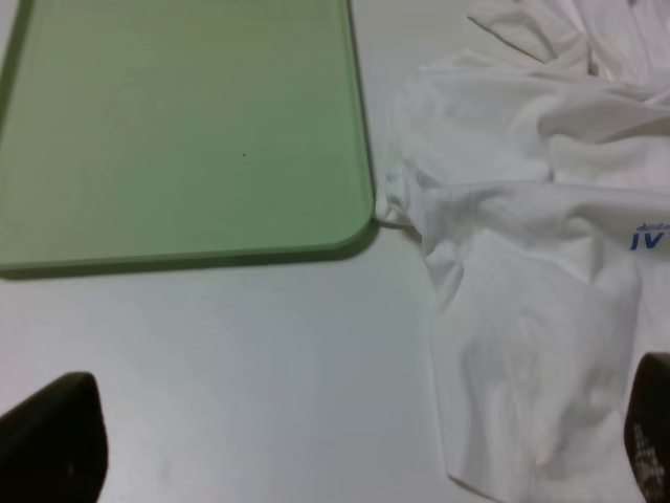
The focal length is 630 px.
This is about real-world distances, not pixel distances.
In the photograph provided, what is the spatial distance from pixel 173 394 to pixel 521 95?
326 millimetres

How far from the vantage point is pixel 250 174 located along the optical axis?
0.46 m

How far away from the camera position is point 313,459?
354 millimetres

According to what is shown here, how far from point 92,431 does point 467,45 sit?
513 mm

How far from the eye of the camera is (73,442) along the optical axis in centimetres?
9.7

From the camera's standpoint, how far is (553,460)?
349mm

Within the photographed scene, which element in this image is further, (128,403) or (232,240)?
(232,240)

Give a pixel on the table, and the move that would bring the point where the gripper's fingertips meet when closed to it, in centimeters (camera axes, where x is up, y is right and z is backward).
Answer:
(210, 347), offset (-2.7, -8.4, -27.3)

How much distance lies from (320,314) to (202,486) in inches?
4.89

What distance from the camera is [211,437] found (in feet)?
1.19

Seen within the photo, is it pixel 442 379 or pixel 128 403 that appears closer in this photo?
pixel 128 403

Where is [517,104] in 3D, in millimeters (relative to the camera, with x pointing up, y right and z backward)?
(113, 133, -480)

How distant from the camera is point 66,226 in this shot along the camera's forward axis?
1.422ft

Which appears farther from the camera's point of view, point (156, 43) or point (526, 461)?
point (156, 43)

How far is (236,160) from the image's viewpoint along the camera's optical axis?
0.47 meters

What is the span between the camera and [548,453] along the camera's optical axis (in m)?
0.35

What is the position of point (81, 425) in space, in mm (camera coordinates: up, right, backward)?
(-27, -41, -101)

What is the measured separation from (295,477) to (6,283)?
0.23 metres
